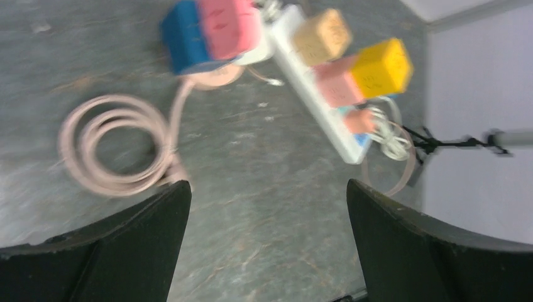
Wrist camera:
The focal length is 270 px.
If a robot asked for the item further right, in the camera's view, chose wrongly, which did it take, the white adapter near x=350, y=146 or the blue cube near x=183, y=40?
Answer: the blue cube
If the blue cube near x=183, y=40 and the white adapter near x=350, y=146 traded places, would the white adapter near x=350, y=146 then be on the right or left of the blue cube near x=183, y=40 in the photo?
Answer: left
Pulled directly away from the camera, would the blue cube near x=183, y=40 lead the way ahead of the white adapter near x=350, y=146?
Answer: no
